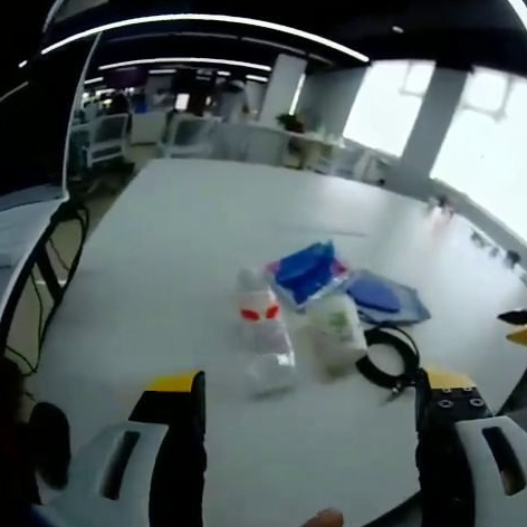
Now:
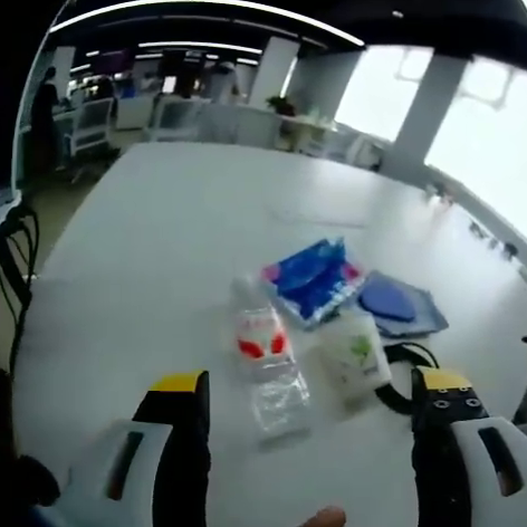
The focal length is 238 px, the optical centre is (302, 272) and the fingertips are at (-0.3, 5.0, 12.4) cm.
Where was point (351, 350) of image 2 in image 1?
[330, 322]
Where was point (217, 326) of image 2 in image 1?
[223, 309]
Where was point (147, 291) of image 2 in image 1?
[167, 281]
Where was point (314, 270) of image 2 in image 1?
[307, 265]
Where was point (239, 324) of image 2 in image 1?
[242, 304]
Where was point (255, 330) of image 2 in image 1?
[255, 310]
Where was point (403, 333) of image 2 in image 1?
[386, 320]
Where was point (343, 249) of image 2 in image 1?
[332, 249]
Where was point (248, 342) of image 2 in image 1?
[249, 318]
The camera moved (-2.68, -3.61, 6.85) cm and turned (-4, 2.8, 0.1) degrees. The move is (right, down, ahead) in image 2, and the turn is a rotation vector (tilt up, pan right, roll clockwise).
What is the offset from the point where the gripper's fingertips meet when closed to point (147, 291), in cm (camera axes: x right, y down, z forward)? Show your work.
Match in image 1: (167, 281)
Lens distortion: too large to triangulate
Depth by eye ≈ 25.8 cm
Right of the camera ≈ -20.0 cm
Down from the camera ≈ 2.6 cm
From the fingertips = (right, down, depth) − fingertips = (-20.0, 2.6, 25.8) − (-0.3, 5.0, 12.4) = (-19.7, -2.4, 13.4) cm
Between the fingers? no
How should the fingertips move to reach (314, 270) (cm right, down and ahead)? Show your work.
Match in image 1: (307, 265)
Lens distortion: small
Without the rotation = (307, 265) rotated by (4, -2.8, -0.1) degrees = (295, 248)
Disparity in y = 248 − 270 = -22 px
Pixels from centre = 248 − 272 = -24 px
Depth = (focal length × move down − pixels from centre × move ahead) / disparity = (238 × (-3.61) − (-24) × 6.85) / (-22) = (-859.18 − (-164.4)) / (-22) = -694.78 / (-22) = 31.6 cm
Right of the camera = (x − centre x) × depth / focal length = (314 − 302) × 31.6 / 238 = 1.6 cm
Down from the camera = (y − centre y) × depth / focal length = (270 − 272) × 31.6 / 238 = -0.3 cm
From the fingertips = (right, down, depth) − fingertips = (1.6, -0.3, 31.6) − (-0.3, 5.0, 12.4) = (1.9, -5.3, 19.2) cm
Between the fingers? no
